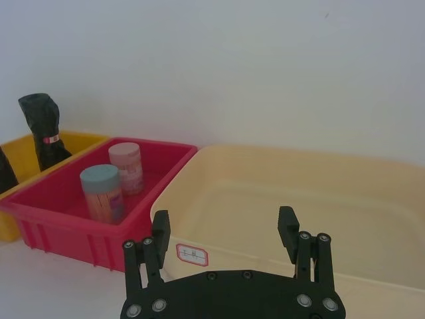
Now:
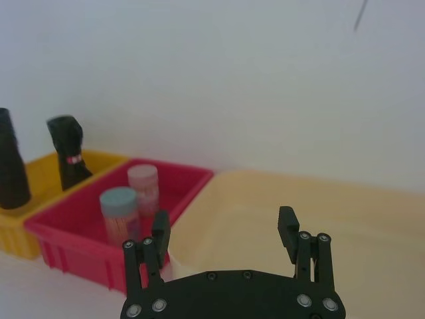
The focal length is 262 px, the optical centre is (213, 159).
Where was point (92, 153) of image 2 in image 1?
[70, 134]
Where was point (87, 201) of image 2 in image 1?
[68, 181]
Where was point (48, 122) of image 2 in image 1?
[20, 100]
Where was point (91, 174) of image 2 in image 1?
[70, 154]
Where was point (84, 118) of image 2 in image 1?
[60, 97]
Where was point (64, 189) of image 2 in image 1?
[42, 169]
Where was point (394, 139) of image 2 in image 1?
[373, 108]
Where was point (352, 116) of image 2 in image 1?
[333, 87]
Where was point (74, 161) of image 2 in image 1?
[51, 141]
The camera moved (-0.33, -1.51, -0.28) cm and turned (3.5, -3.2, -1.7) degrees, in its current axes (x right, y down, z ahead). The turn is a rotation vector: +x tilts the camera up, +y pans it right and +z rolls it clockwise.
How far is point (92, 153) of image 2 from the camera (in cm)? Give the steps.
Same point in image 1: (70, 134)
Lens distortion: small
Without the rotation = (70, 134) rotated by (-3.5, 3.2, 1.7) degrees = (90, 147)
Parallax in y = 147 - 153 = -6 px, too small to triangulate
Depth by eye ~ 55.0 cm
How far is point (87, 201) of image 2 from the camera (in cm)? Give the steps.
Same point in image 1: (68, 181)
Lens distortion: small
Without the rotation = (68, 181) rotated by (-3.5, 3.2, 1.7) degrees = (85, 192)
Parallax in y = 192 - 201 = -9 px, too small to triangulate
Depth by eye ~ 41.6 cm
